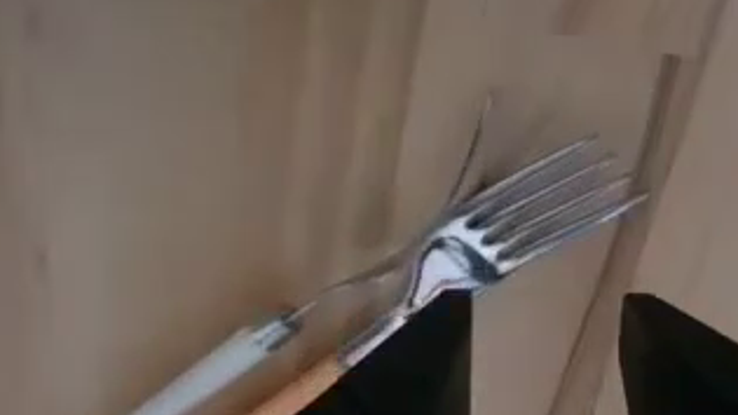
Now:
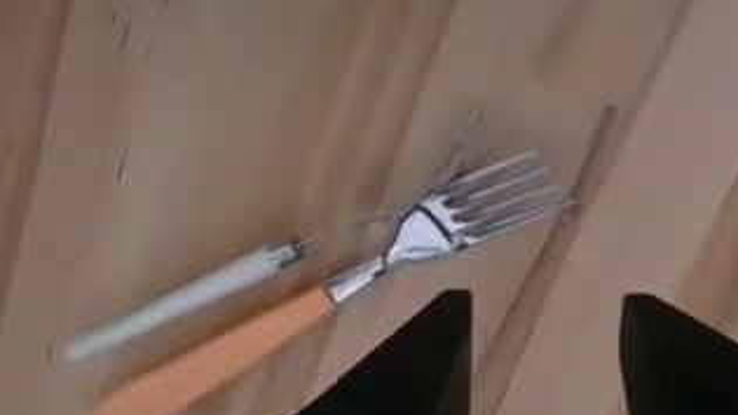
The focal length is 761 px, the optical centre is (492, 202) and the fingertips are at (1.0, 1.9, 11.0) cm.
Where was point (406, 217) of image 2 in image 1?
[423, 254]
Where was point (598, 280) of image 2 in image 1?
[686, 284]
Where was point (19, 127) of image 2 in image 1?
out of view
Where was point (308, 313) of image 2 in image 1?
[317, 386]
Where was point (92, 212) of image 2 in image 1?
[20, 325]
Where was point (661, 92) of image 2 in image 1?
out of view
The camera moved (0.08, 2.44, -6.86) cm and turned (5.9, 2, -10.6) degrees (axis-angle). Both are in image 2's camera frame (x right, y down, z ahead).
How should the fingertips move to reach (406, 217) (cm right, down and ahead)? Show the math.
In image 1: (423, 254)
Lens distortion: small
Without the rotation = (423, 254) rotated by (-5.9, -2, 10.6) degrees = (379, 317)
Shift in y = 317 − 217 = 100 px
Pixels from centre = 317 − 202 = 115 px
Depth = (focal length × move down − pixels from centre × move ahead) ÷ shift = (761 × 2.44 − 115 × (-6.86)) ÷ 100 = (1856.84 − (-788.9)) ÷ 100 = 2645.74 ÷ 100 = 26.5 cm
Right of the camera = (x − centre x) × depth ÷ focal length = (406 − 492) × 26.5 ÷ 761 = -3.0 cm
Down from the camera = (y − centre y) × depth ÷ focal length = (217 − 202) × 26.5 ÷ 761 = 0.5 cm
Offset = (right, down, depth) − fingertips = (-3.0, 0.5, 26.5) − (1.0, 1.9, 11.0) = (-4.0, -1.4, 15.5) cm
Between the fingers? no
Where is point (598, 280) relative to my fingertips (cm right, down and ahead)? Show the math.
In image 1: (686, 284)
Lens distortion: small
Without the rotation = (686, 284) rotated by (-5.9, -2, 10.6) degrees = (636, 396)
Shift in y = 396 − 280 = 116 px
Pixels from centre = 396 − 202 = 194 px
Depth = (focal length × move down − pixels from centre × move ahead) ÷ shift = (761 × 2.44 − 194 × (-6.86)) ÷ 116 = (1856.84 − (-1330.84)) ÷ 116 = 3187.68 ÷ 116 = 27.5 cm
Right of the camera = (x − centre x) × depth ÷ focal length = (598 − 492) × 27.5 ÷ 761 = 3.8 cm
Down from the camera = (y − centre y) × depth ÷ focal length = (280 − 202) × 27.5 ÷ 761 = 2.8 cm
Offset = (right, down, depth) − fingertips = (3.8, 2.8, 27.5) − (1.0, 1.9, 11.0) = (2.8, 0.9, 16.5) cm
Between the fingers? no
